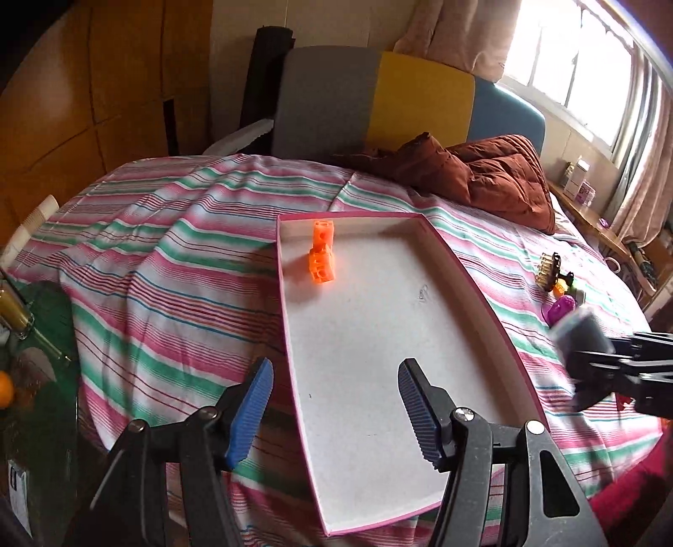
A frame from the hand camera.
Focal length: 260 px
Q: Is point column 164, row 158 further back in the scene than the pink-rimmed tray located at column 414, row 315? True or false?
A: true
Q: Is point column 440, row 450 further back in the scene than point column 482, row 159? True or false?
A: false
Q: Is point column 189, row 104 further back in the scene than point column 242, row 334? True or false?
A: true
Q: Is point column 407, row 499 further back in the scene than point column 365, row 175? True or false?
A: false
Q: Between point column 407, row 499 and the pink-rimmed tray located at column 414, row 315, how far is it?
A: 163 mm
